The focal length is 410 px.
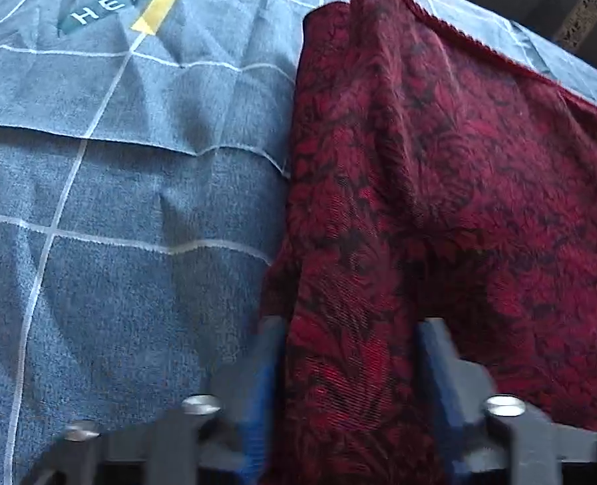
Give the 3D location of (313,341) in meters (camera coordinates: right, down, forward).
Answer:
(0.004, 0.025, 0.102)

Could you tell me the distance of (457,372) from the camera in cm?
8.5

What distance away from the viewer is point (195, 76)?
0.220m

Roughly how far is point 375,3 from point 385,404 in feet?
0.588

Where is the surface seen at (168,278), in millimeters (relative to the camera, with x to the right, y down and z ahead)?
(-51, 14, 154)

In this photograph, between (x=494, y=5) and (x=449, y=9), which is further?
(x=494, y=5)

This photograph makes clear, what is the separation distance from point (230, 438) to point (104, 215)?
12.2 cm

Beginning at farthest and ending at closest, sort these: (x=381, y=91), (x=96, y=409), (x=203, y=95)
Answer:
(x=203, y=95)
(x=381, y=91)
(x=96, y=409)

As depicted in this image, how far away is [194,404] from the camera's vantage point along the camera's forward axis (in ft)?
0.256

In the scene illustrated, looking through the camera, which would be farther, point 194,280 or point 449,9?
point 449,9

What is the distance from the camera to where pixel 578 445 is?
59 millimetres

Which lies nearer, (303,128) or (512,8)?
(303,128)

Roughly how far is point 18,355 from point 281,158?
0.486 ft

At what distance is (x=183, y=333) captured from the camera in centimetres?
14.4

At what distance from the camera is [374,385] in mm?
99

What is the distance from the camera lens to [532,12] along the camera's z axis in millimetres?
1001

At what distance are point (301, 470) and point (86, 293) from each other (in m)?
0.103

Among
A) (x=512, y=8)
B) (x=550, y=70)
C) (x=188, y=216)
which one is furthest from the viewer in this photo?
(x=512, y=8)

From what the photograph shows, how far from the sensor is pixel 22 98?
7.15 inches

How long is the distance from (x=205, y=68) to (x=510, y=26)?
438 millimetres

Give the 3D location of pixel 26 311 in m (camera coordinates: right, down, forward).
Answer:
(-0.105, 0.027, 0.130)

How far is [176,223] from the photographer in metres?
0.167

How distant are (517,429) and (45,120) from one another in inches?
8.99
